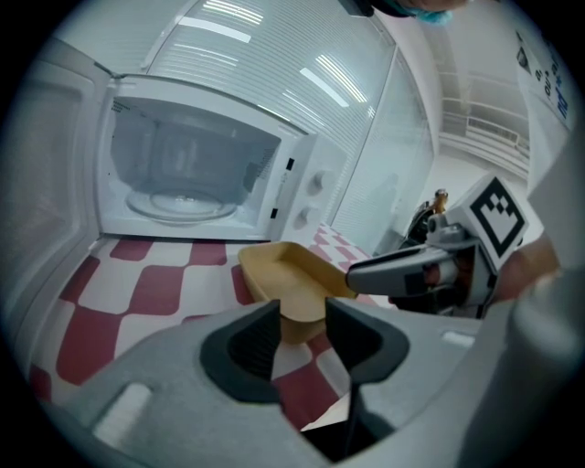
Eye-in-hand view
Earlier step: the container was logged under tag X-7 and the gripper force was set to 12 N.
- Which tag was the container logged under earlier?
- X-7
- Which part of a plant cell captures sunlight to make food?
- The chloroplast
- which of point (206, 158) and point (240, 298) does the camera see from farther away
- Point (206, 158)
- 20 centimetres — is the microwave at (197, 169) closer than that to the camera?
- No
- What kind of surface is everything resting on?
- A red and white checkered surface
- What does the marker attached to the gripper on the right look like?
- It is a black and white square marker with a blocky, pixel-like pattern.
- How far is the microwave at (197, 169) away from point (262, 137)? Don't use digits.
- Twenty-nine centimetres
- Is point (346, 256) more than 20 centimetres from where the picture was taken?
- Yes
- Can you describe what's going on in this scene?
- A white microwave stands with its door open, showing an empty interior with a glass turntable. In front of it is a tan, tray-like container, with a gripper in the foreground and another gripper reaching in from the right. Pale, shiny panels stand behind the microwave.
